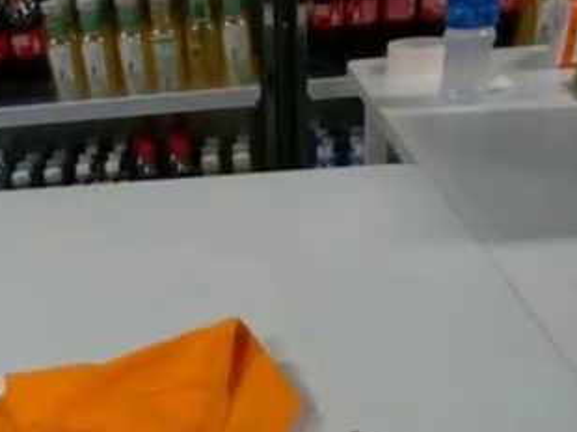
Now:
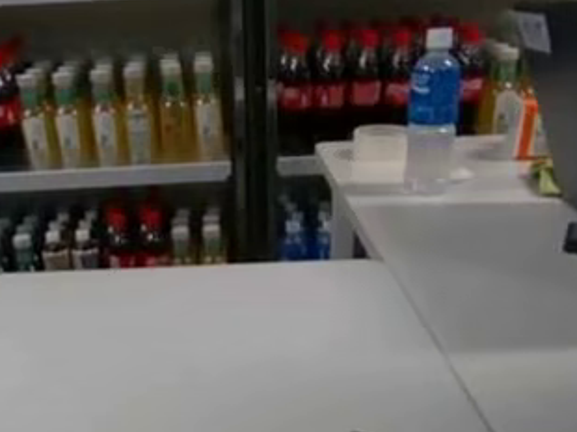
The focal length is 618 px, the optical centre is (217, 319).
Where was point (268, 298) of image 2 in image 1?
[303, 202]
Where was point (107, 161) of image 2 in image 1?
[134, 89]
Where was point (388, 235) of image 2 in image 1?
[424, 143]
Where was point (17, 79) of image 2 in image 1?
[41, 6]
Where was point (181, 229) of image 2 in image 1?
[211, 158]
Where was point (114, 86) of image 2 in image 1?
[139, 10]
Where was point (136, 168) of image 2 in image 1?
[164, 95]
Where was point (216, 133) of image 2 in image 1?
[245, 56]
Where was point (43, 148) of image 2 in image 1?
[70, 77]
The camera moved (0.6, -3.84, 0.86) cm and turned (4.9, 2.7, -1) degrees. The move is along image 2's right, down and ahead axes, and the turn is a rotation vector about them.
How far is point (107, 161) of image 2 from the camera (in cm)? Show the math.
Same point in image 1: (134, 89)
Lens distortion: small
With the camera's turn undone = (134, 89) rotated by (-4.9, -2.7, 1) degrees = (110, 144)
Parallax in y = 144 - 161 = -17 px
Pixels from centre = 144 - 319 = -175 px
Depth = (focal length * move down - pixels from centre * move ahead) / parallax = (618 * (-3.84) - (-175) * 0.86) / (-17) = (-2373.12 - (-150.5)) / (-17) = -2222.62 / (-17) = 130.7 cm
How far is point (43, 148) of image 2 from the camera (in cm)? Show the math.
Same point in image 1: (70, 77)
Lens distortion: small
With the camera's turn undone = (70, 77) rotated by (-4.9, -2.7, 1) degrees = (47, 131)
Parallax in y = 131 - 148 = -17 px
Pixels from centre = 131 - 319 = -188 px
Depth = (focal length * move down - pixels from centre * move ahead) / parallax = (618 * (-3.84) - (-188) * 0.86) / (-17) = (-2373.12 - (-161.68)) / (-17) = -2211.44 / (-17) = 130.1 cm
